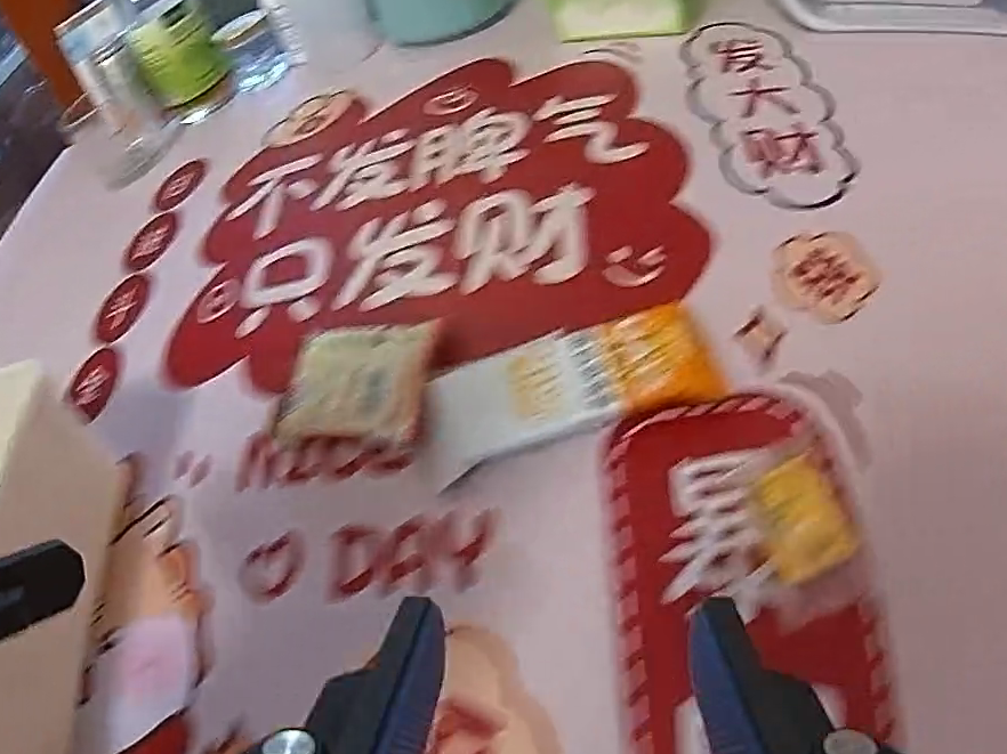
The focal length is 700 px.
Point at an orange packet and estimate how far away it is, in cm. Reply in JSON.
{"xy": [587, 378], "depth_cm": 28.1}
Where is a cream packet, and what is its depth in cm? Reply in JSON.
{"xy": [359, 390], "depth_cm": 30.6}
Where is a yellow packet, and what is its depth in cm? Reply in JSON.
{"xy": [804, 513], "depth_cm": 23.2}
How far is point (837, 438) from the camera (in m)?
0.27
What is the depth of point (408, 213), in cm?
38.9
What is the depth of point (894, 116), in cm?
36.4
